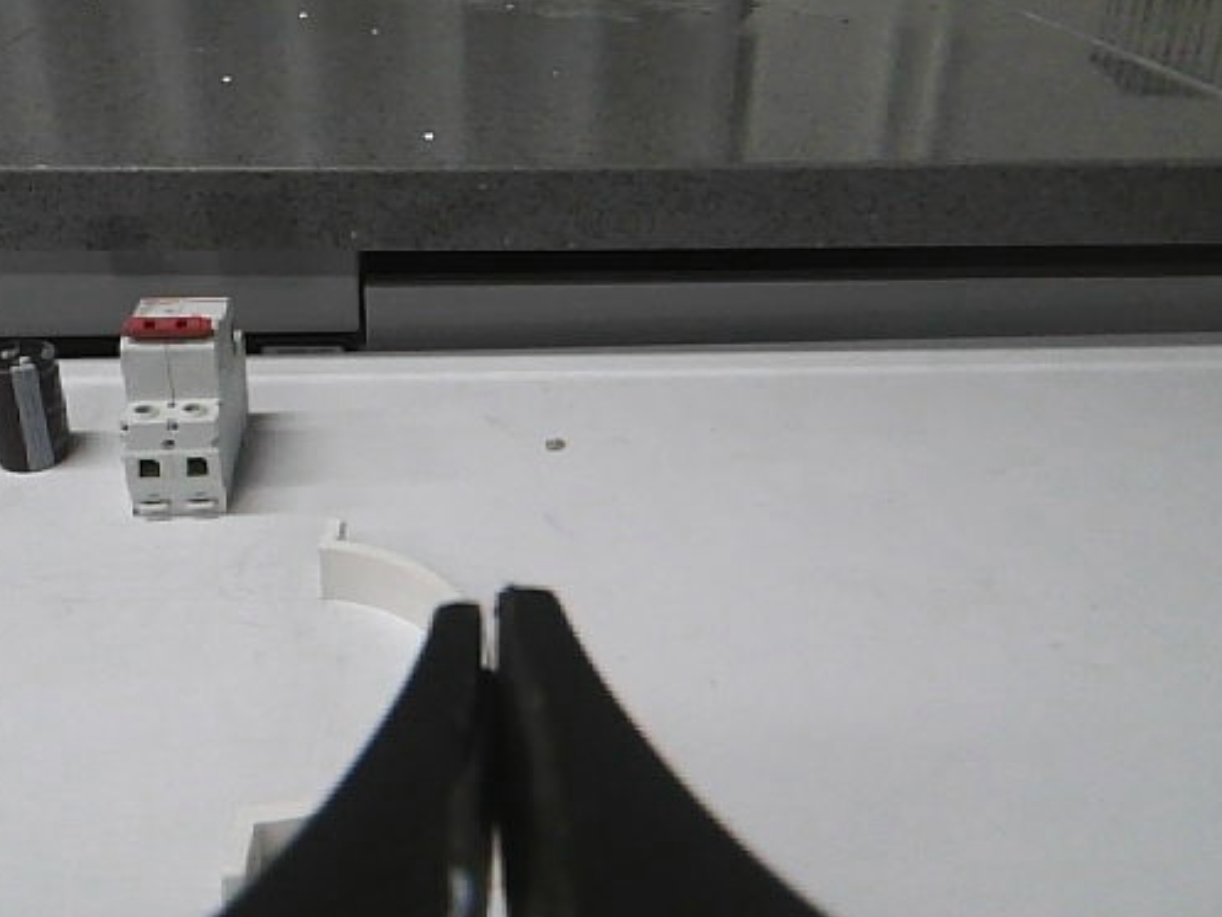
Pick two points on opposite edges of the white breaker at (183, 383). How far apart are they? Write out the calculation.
Physical size ≈ 8.1 cm
Edge pixels: (183, 298), (183, 515)
Size in pixels = 515 − 298 = 217 px
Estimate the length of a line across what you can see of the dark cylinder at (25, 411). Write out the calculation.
Physical size ≈ 5.1 cm
Edge pixels: (11, 343), (38, 470)
Size in pixels = √((38 − 11)² + (470 − 343)²) = 130 px
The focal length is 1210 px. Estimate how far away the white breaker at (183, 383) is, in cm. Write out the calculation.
Distance = focal length × physical size ÷ size in pixels = 1210 × 8.1 ÷ 217 = 45.2 cm
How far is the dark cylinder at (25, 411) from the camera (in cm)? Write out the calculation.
Distance = focal length × physical size ÷ size in pixels = 1210 × 5.1 ÷ 130 = 47.5 cm
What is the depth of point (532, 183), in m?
0.526
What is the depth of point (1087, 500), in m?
0.471
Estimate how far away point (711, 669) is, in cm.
38.3
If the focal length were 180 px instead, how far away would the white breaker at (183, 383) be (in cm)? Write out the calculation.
Distance = focal length × physical size ÷ size in pixels = 180 × 8.1 ÷ 217 = 6.7 cm
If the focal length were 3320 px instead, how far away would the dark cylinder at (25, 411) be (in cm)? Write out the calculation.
Distance = focal length × physical size ÷ size in pixels = 3320 × 5.1 ÷ 130 = 130.2 cm
